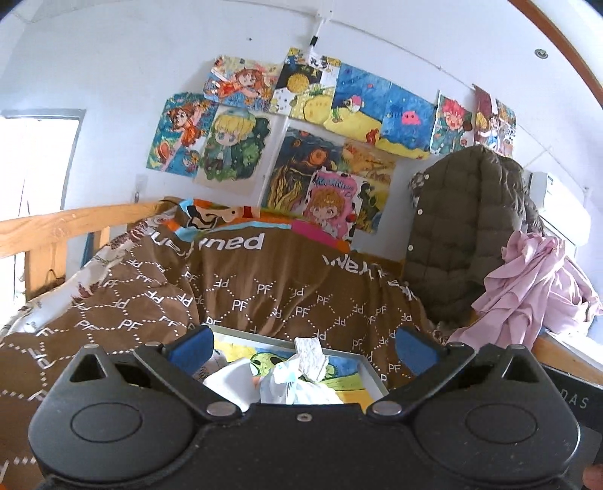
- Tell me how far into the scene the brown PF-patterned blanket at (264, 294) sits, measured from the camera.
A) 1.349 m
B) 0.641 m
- B
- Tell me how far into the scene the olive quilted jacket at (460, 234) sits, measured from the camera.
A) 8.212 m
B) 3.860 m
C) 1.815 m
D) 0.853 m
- D
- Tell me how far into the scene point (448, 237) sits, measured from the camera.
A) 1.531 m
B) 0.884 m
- B
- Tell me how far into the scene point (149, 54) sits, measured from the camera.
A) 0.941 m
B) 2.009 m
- A
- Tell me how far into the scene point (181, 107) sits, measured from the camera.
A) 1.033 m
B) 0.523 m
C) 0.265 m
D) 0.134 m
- A
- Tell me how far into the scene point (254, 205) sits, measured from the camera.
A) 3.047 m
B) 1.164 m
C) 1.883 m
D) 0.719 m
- B
